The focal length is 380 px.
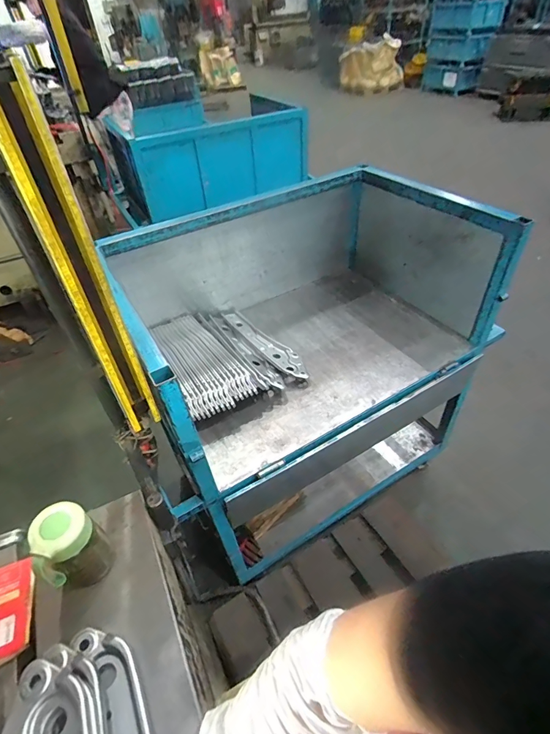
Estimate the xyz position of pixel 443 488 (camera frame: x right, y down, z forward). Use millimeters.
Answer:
(734, 527, 1652)

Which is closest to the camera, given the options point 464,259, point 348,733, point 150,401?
point 348,733

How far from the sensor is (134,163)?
2.09 metres

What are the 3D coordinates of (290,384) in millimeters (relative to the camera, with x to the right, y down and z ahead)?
(48, 53, 1161)

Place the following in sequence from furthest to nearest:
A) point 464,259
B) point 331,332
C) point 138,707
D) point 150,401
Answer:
point 331,332, point 464,259, point 150,401, point 138,707

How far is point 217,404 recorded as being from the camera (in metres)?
1.03

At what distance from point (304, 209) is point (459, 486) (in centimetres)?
135.8

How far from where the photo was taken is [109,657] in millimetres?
468

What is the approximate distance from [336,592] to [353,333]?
91.2 centimetres

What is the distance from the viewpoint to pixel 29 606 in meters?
0.52

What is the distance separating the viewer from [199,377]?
105.7 cm

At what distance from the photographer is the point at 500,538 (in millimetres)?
1576

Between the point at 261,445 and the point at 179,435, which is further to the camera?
the point at 261,445

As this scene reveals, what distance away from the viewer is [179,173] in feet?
7.10

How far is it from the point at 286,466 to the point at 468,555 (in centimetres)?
107.8

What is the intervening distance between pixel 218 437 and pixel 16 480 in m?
1.65

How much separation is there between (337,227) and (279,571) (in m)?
1.34

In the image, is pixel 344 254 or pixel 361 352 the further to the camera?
pixel 344 254

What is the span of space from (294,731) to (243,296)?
4.237ft

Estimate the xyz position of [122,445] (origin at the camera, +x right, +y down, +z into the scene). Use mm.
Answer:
(-285, 146, 707)

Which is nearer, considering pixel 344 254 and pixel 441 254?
pixel 441 254

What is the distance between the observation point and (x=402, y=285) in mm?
1479

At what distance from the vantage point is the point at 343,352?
1.28m
